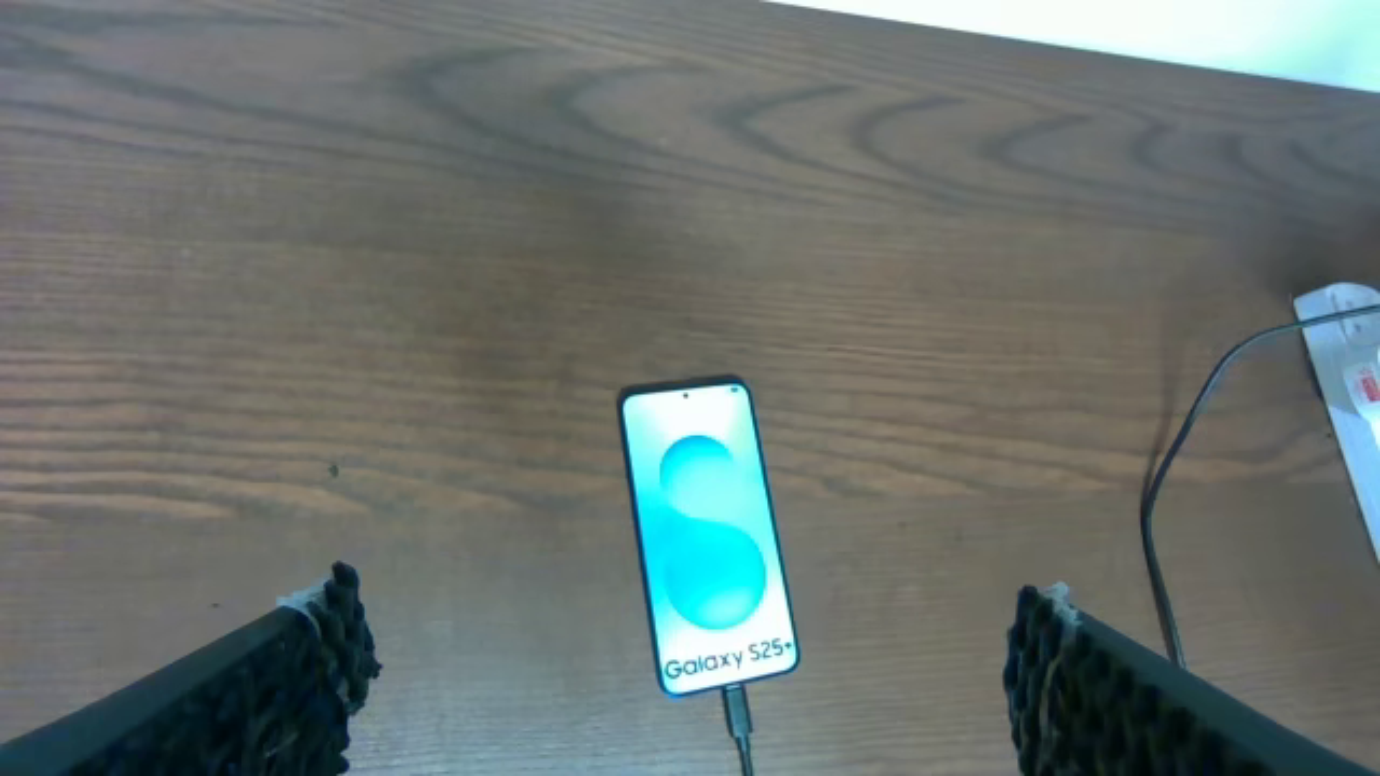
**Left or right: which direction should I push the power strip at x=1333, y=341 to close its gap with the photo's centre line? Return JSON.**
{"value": "left"}

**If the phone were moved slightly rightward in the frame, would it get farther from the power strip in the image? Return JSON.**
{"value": "no"}

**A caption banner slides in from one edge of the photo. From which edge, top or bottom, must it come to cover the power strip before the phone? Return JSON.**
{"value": "top"}

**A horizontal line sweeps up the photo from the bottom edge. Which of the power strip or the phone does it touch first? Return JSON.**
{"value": "the phone"}

